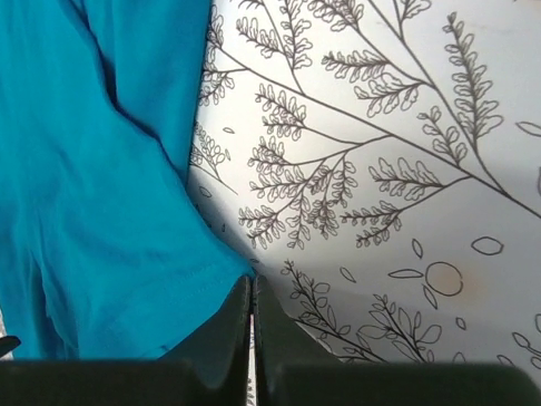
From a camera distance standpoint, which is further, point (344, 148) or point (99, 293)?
point (99, 293)

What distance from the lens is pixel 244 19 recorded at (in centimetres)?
12.5

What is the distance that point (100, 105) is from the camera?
0.564ft

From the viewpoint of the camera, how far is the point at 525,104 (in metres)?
0.086

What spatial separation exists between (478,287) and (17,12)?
22.0cm

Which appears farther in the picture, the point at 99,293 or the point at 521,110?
the point at 99,293

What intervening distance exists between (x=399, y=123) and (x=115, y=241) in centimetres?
14.5

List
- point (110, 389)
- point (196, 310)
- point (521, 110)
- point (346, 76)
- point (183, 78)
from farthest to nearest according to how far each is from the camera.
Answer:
point (196, 310) → point (183, 78) → point (346, 76) → point (521, 110) → point (110, 389)

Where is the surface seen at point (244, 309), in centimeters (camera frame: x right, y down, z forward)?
(-0.7, 2.7, 10.9)

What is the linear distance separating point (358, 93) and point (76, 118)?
0.135 m

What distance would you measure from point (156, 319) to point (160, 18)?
128mm

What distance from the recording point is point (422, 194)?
10.4cm

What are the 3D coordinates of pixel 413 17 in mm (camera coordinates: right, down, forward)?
(30, -39, 95)

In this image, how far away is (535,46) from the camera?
0.271 feet

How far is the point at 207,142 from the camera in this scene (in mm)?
149

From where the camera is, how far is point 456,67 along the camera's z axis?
0.092 m

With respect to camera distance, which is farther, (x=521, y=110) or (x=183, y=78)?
(x=183, y=78)

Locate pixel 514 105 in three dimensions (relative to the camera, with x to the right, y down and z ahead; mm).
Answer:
(47, -19, 87)

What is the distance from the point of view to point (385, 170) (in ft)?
0.357

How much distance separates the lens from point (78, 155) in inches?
7.83

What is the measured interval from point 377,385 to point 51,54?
0.203 metres

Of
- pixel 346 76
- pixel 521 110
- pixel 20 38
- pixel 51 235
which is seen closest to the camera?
pixel 521 110

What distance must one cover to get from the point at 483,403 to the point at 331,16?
9.6 cm
